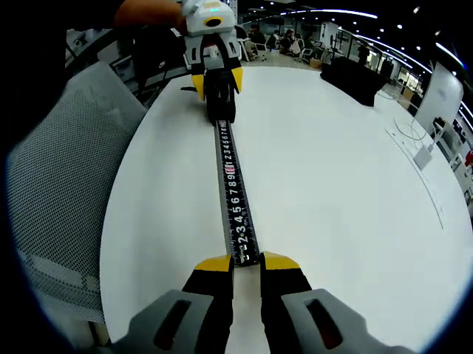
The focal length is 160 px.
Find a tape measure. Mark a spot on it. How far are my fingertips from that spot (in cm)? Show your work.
Where the fingertips would meet: at (247, 253), depth ≈ 12.5 cm
Tape measure: at (239, 226), depth ≈ 13.3 cm
Forward = object depth − fingertip depth = 13.3 − 12.5 = 0.8 cm
Right of the fingertips ≈ -0.7 cm
Down from the fingertips ≈ -2.2 cm
Total distance = √(forward² + right² + down²) = √(0.8² + (-0.7)² + (-2.2)²) = 2.4 cm
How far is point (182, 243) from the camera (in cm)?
13.7
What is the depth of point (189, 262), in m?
0.13
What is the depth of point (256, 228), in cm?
14.5
